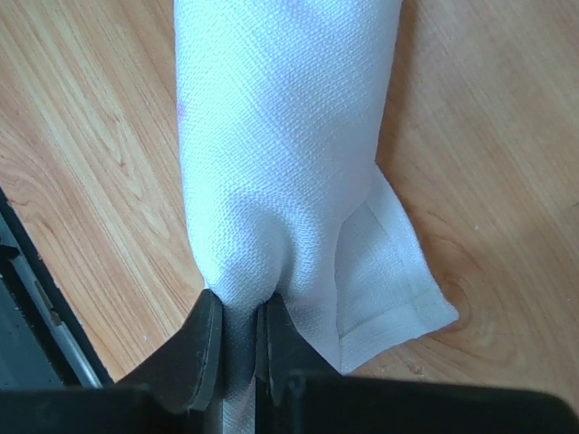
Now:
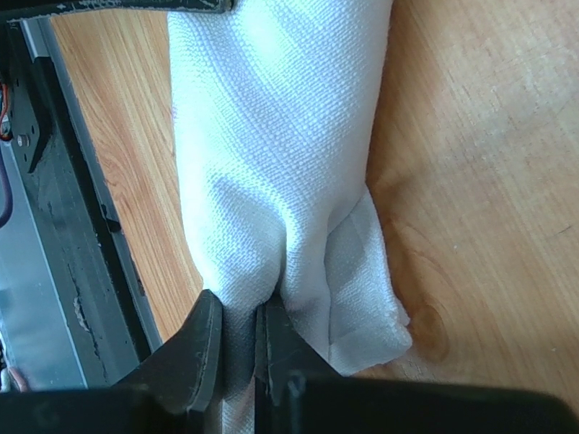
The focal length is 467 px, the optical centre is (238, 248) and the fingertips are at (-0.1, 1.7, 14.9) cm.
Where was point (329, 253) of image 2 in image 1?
[342, 245]
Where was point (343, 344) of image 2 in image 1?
[361, 332]
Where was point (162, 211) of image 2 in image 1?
[104, 227]
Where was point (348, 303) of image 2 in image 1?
[368, 291]
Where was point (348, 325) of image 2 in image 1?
[368, 312]
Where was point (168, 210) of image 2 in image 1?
[114, 225]
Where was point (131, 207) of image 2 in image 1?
[53, 228]
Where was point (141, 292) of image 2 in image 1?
[59, 322]
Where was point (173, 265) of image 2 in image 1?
[123, 284]
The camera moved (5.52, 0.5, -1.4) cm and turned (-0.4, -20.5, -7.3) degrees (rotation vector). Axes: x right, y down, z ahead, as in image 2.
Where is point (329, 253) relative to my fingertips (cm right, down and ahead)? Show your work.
Same point in image 1: (342, 245)
Lens distortion: small
With the camera's turn undone = (342, 245) rotated by (0.4, 20.5, 7.3) degrees = (541, 268)
Shift in x = 541 − 329 = 212 px
Pixels from centre = 541 − 238 = 303 px
Depth = (focal length × move right − pixels from centre × move ahead) ÷ shift = (467 × 5.52 − 303 × (-1.4)) ÷ 212 = (2577.84 − (-424.2)) ÷ 212 = 3002.04 ÷ 212 = 14.2 cm
Right of the camera = (x − centre x) × depth ÷ focal length = (329 − 238) × 14.2 ÷ 467 = 2.8 cm
Down from the camera = (y − centre y) × depth ÷ focal length = (253 − 248) × 14.2 ÷ 467 = 0.2 cm
From the fingertips = (right, down, depth) − fingertips = (2.8, 0.2, 14.2) − (-0.1, 1.7, 14.9) = (2.9, -1.5, -0.7) cm
Would closing now pinch that exact spot? maybe
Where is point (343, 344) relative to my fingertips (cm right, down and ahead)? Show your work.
Same point in image 1: (361, 332)
Lens distortion: small
With the camera's turn undone = (361, 332) rotated by (0.4, 20.5, 7.3) degrees = (552, 373)
Shift in x = 552 − 343 = 209 px
Pixels from centre = 552 − 238 = 314 px
Depth = (focal length × move right − pixels from centre × move ahead) ÷ shift = (467 × 5.52 − 314 × (-1.4)) ÷ 209 = (2577.84 − (-439.6)) ÷ 209 = 3017.44 ÷ 209 = 14.4 cm
Right of the camera = (x − centre x) × depth ÷ focal length = (343 − 238) × 14.4 ÷ 467 = 3.2 cm
Down from the camera = (y − centre y) × depth ÷ focal length = (344 − 248) × 14.4 ÷ 467 = 3.0 cm
From the fingertips = (right, down, depth) − fingertips = (3.2, 3.0, 14.4) − (-0.1, 1.7, 14.9) = (3.3, 1.3, -0.5) cm
Would closing now pinch that exact spot? maybe
